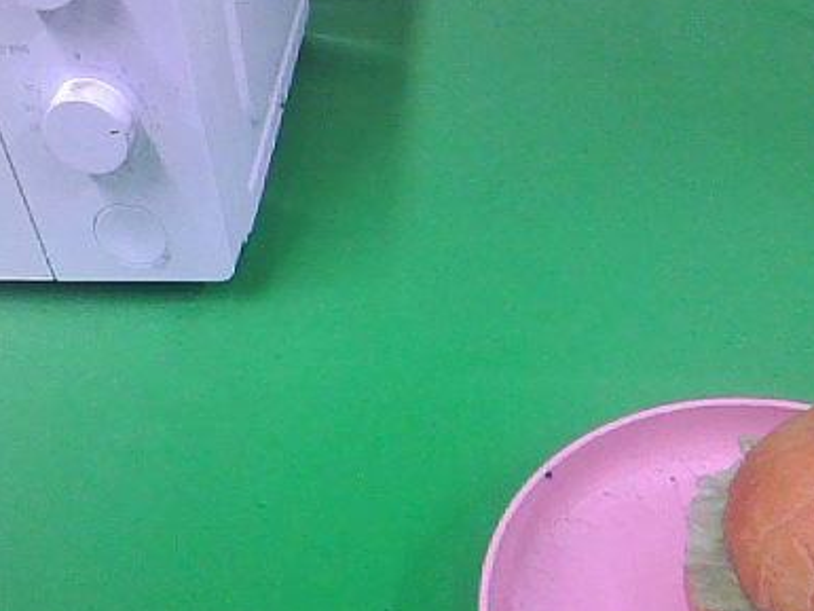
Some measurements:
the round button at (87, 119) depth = 0.44 meters.
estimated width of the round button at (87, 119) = 0.04 meters.
